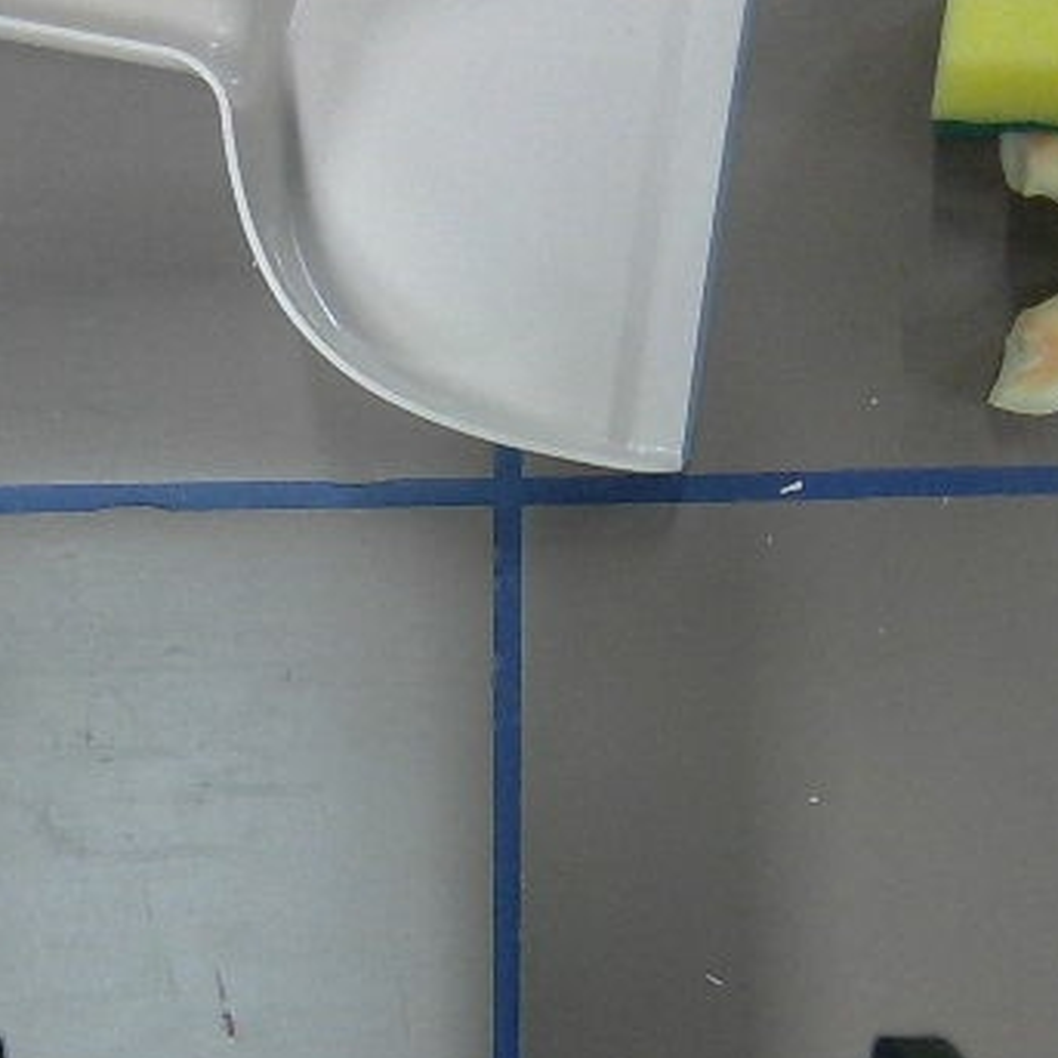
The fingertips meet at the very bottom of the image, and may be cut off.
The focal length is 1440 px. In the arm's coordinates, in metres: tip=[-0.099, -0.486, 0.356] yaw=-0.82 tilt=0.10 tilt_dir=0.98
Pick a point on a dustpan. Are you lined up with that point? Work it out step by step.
Dustpan: at (510, 183)
Where the gripper would land: (415, 700)
Gap right in the picture ≈ 0.034 m
Gap up in the picture ≈ 0.175 m
Picture right, in the arm's axes = (cos(yaw), sin(yaw)) = (cos(-0.82), sin(-0.82)) = (0.682, -0.731)
Picture up, in the arm's axes = (-sin(yaw), cos(yaw)) = (0.731, 0.682)
Move = gap right · picture right + gap up · picture up = 0.034 · (0.682, -0.731) + 0.175 · (0.731, 0.682) = (0.151, 0.094) m
New position = tip + move = (-0.099, -0.486) + (0.151, 0.094) = (0.052, -0.392) m
Distance to move = √(0.151² + 0.094²) = 0.178 m
Lined up (within 0.02 m)? 0.178 ≥ 0.02, so no
